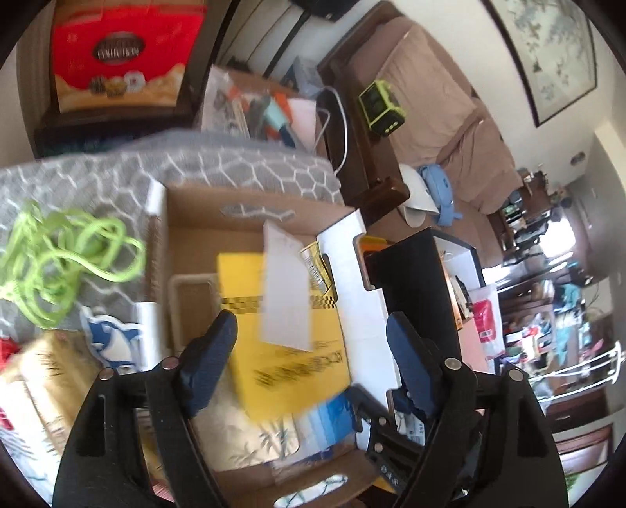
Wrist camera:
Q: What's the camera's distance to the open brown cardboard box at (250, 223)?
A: 210mm
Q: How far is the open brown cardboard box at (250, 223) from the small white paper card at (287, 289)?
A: 67mm
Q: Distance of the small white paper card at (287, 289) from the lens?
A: 206mm
